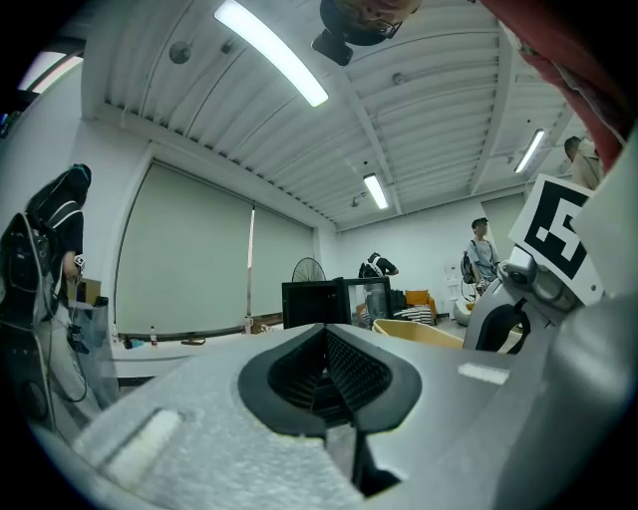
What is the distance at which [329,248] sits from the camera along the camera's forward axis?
3.988m

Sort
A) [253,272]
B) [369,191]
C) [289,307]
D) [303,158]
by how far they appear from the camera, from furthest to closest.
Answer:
[369,191] > [253,272] > [303,158] > [289,307]

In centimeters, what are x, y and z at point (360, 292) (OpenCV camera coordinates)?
(24.9, 24.5, 90.2)

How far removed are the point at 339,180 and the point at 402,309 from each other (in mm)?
2849

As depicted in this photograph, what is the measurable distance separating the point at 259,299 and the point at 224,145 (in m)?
2.345

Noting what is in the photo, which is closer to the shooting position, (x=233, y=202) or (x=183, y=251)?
(x=183, y=251)

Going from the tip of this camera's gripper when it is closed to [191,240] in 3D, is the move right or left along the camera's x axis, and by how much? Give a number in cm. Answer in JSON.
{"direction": "left", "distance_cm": 164.5}

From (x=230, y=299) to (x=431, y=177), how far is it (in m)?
4.015

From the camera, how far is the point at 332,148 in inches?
73.59

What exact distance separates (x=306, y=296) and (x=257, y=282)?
1.699 meters

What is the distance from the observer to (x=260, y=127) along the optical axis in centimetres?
145.5

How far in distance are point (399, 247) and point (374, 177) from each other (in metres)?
2.070

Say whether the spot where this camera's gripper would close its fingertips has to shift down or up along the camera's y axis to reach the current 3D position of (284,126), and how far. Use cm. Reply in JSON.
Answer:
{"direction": "up", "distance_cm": 159.0}

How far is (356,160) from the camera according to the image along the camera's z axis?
6.855ft

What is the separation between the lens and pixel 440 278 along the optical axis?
2.717 metres

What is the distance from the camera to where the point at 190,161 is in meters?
1.464

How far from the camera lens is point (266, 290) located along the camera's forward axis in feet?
7.912

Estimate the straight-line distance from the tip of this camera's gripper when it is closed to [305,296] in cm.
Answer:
81.0

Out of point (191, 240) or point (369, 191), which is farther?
point (369, 191)

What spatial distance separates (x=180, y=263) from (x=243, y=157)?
5.563ft

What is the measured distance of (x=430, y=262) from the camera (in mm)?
2915

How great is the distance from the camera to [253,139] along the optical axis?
5.285 ft

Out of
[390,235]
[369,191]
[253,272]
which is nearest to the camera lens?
[253,272]

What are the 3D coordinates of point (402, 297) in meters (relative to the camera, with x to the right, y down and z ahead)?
(1.751, 0.951, 2.920)

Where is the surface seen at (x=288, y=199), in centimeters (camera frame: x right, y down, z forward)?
(-63.6, -107.4, 289.2)

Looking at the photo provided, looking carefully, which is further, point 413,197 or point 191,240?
point 413,197

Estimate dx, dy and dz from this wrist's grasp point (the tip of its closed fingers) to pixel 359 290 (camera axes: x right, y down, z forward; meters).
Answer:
(0.235, 0.179, 0.794)
